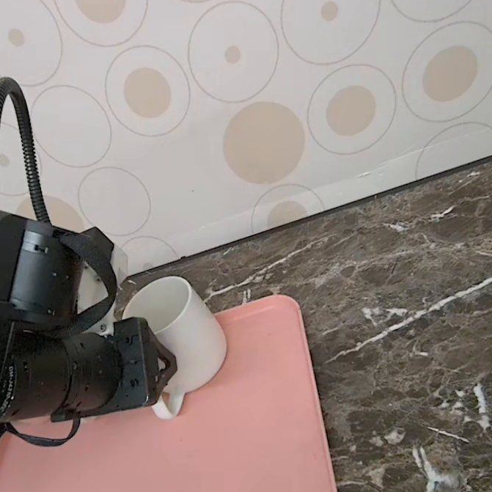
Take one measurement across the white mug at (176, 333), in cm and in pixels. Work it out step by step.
True size ~ 11.6 cm
Edges: (159, 278), (194, 389)
Size in the image = sqrt((194 - 159)**2 + (389 - 278)**2) = 116 px
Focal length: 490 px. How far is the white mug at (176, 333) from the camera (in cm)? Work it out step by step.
Distance = focal length * true size / size in the image = 490 * 11.6 / 116 = 49.0 cm
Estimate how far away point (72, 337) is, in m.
0.354
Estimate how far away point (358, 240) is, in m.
0.578
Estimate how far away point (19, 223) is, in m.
0.289
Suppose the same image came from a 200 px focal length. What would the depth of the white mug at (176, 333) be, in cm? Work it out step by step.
Distance = focal length * true size / size in the image = 200 * 11.6 / 116 = 20.0 cm
